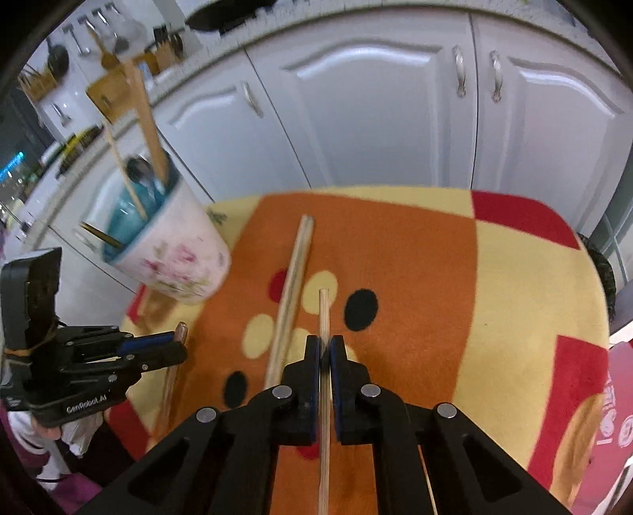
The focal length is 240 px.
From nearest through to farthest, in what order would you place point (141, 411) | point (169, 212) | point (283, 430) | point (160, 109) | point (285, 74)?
point (283, 430) < point (169, 212) < point (141, 411) < point (285, 74) < point (160, 109)

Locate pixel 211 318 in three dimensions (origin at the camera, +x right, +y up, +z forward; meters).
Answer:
(-0.114, -0.039, 0.238)

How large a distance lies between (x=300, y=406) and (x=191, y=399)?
0.185 metres

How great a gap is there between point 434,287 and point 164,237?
22.8cm

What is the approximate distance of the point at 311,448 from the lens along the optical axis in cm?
14.8

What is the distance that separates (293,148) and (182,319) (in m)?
0.508

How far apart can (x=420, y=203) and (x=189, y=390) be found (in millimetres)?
301

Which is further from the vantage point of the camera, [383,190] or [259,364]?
[383,190]

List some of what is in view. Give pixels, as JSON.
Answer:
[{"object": "thin wooden stick", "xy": [323, 317]}]

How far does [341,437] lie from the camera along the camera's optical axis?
0.220 feet

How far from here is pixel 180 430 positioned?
55mm

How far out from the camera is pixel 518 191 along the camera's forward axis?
0.409 meters

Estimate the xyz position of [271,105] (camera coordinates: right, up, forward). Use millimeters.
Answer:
(-112, 410, 452)

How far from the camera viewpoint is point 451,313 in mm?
165

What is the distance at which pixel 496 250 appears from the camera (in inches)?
6.83

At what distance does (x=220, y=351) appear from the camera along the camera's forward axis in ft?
0.701

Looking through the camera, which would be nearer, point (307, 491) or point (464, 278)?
point (307, 491)

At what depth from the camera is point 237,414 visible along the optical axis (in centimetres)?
6.9
